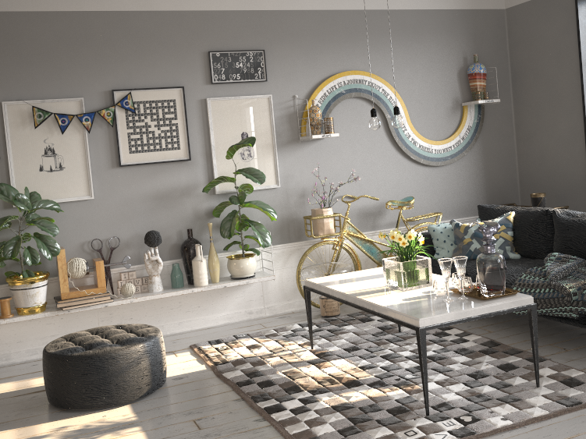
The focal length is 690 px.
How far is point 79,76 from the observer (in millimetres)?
5321

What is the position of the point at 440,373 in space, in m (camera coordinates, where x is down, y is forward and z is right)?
(0.90, 4.07, 0.86)

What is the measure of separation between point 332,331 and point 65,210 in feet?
7.34

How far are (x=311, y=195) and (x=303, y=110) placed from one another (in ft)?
2.48

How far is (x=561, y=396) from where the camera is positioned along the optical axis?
3559 millimetres

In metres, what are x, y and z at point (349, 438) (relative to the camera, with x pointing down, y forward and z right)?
(1.02, 3.28, 0.27)

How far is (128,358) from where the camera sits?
4.07 meters

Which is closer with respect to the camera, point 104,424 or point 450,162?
point 104,424

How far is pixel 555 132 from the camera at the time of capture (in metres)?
6.41

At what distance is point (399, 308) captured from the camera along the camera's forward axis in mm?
3673

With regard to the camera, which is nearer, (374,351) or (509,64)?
(374,351)

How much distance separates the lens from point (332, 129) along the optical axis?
20.2 ft

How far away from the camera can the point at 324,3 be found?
6.06 meters

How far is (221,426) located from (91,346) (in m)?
1.02

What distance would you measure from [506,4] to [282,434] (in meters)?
5.11

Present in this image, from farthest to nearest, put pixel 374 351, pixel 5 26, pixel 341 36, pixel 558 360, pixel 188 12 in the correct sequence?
pixel 341 36, pixel 188 12, pixel 5 26, pixel 374 351, pixel 558 360

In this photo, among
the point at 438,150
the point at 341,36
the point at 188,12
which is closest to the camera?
the point at 188,12

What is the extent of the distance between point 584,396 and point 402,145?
3.31 meters

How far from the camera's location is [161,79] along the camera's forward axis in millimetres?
5557

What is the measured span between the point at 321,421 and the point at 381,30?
3.97 meters

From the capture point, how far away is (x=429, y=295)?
3.90 meters

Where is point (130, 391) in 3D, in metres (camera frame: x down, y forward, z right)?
(0.99, 4.08, -0.94)

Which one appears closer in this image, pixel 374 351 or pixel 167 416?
pixel 167 416
